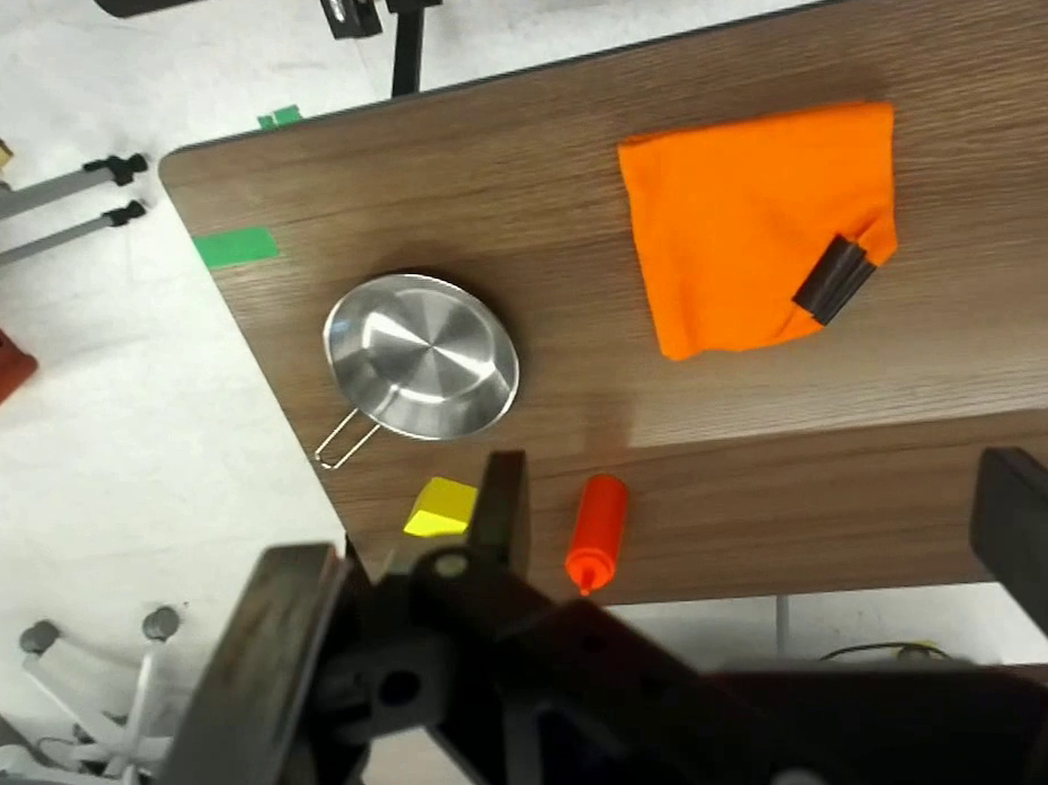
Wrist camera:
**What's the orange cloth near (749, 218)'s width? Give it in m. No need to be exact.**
~0.16 m

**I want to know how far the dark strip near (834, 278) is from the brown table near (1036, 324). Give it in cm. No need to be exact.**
~14 cm

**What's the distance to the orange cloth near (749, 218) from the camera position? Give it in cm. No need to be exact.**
~51 cm

